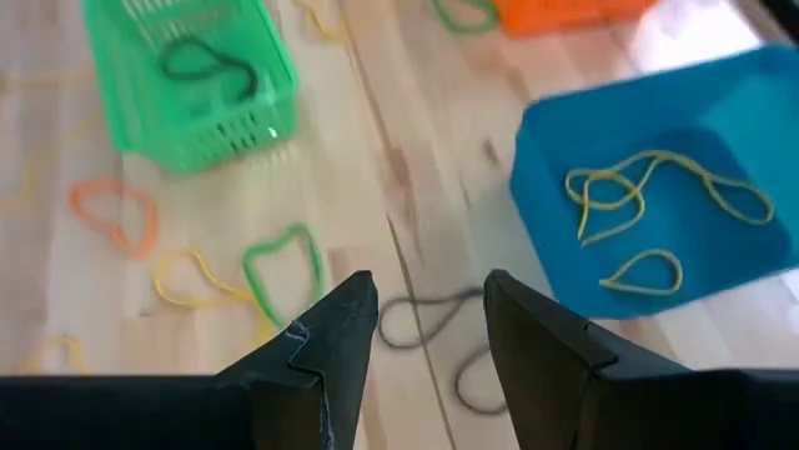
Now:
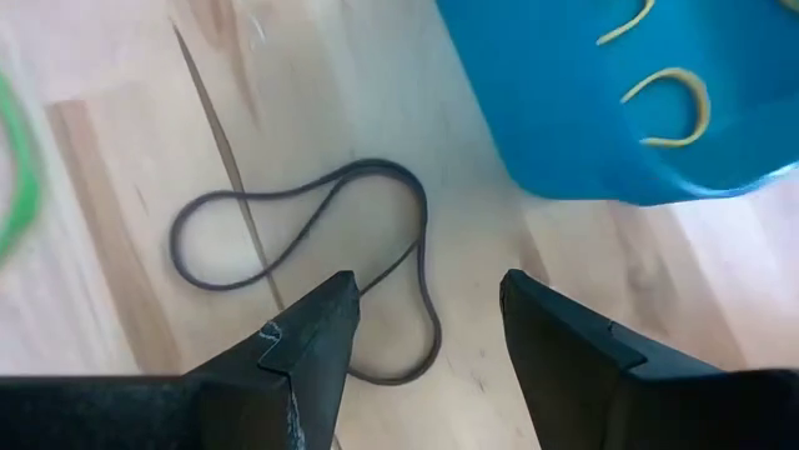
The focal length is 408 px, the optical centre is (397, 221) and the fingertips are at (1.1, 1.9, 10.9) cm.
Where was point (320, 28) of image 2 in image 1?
[458, 220]
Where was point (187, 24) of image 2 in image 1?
[394, 217]
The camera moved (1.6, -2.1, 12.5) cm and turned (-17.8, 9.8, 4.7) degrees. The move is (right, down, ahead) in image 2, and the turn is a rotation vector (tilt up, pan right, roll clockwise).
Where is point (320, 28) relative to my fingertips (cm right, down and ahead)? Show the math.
Match in image 1: (458, 220)
Lens distortion: small
Corrected for the turn = (458, 220) rotated by (17.8, -9.8, -4.7) degrees = (383, 87)
Parallax in x = 383 - 320 = 63 px
Pixels from centre = 383 - 397 = -14 px
Depth = (focal length * move right - pixels from centre * move ahead) / parallax = (408 * 1.6 - (-14) * 12.5) / 63 = (652.8 - (-175)) / 63 = 827.8 / 63 = 13.1 cm
Right of the camera = (x - centre x) * depth / focal length = (320 - 397) * 13.1 / 408 = -2.5 cm
Down from the camera = (y - centre y) * depth / focal length = (28 - 221) * 13.1 / 408 = -6.2 cm
Offset = (right, down, depth) - fingertips = (-2.5, -6.2, 13.1) - (1.1, 1.9, 10.9) = (-3.6, -8.1, 2.2) cm
Between the fingers? no
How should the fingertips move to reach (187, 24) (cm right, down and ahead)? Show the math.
Match in image 1: (394, 217)
Lens distortion: small
Corrected for the turn = (394, 217) rotated by (17.8, -9.8, -4.7) degrees = (315, 88)
Parallax in x = 315 - 187 = 128 px
Pixels from centre = 315 - 397 = -82 px
Depth = (focal length * move right - pixels from centre * move ahead) / parallax = (408 * 1.6 - (-82) * 12.5) / 128 = (652.8 - (-1025)) / 128 = 1677.8 / 128 = 13.1 cm
Right of the camera = (x - centre x) * depth / focal length = (187 - 397) * 13.1 / 408 = -6.7 cm
Down from the camera = (y - centre y) * depth / focal length = (24 - 221) * 13.1 / 408 = -6.3 cm
Offset = (right, down, depth) - fingertips = (-6.7, -6.3, 13.1) - (1.1, 1.9, 10.9) = (-7.8, -8.2, 2.2) cm
Between the fingers? no
